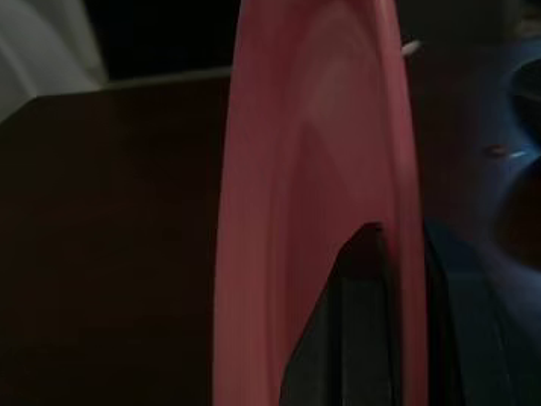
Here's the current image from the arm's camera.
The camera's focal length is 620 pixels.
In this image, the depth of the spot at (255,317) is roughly 215mm.
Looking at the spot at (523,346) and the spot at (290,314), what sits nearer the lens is the spot at (523,346).
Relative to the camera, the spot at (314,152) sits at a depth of 175mm.
